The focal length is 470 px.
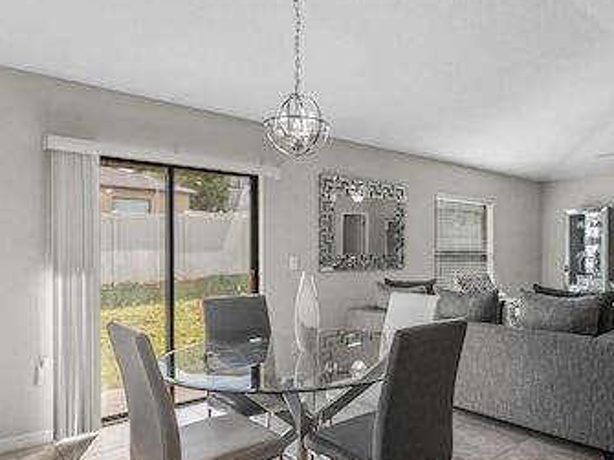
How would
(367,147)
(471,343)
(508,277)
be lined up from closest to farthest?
(471,343) → (367,147) → (508,277)

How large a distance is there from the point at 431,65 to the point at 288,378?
2.70 meters

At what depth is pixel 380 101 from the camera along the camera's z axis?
13.6 ft

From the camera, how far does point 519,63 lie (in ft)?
11.5

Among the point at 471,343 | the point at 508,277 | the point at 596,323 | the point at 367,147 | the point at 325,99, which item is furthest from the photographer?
the point at 508,277

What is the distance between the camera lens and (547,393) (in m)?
2.63

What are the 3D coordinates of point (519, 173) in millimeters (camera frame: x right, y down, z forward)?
(3222, -847, 6623)

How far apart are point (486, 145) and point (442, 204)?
1.02m

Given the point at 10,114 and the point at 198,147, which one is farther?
the point at 198,147

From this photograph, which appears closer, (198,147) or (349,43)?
(349,43)

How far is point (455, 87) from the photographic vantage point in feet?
13.0

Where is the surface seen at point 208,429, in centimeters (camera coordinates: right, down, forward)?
(-41, 89, 212)

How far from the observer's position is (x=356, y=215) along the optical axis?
16.7 ft

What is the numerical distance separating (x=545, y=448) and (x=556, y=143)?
12.8 ft

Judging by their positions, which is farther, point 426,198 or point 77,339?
point 426,198

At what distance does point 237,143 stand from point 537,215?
5.32m

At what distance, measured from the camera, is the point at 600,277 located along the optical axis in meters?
6.26

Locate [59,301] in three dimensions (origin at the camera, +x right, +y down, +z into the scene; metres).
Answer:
(-1.58, 0.50, 3.48)

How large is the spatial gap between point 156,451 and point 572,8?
3.25 metres

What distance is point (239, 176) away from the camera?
4.44m

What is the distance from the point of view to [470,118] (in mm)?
4594

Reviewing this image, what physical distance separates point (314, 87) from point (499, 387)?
2.69m

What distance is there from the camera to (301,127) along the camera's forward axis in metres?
2.56
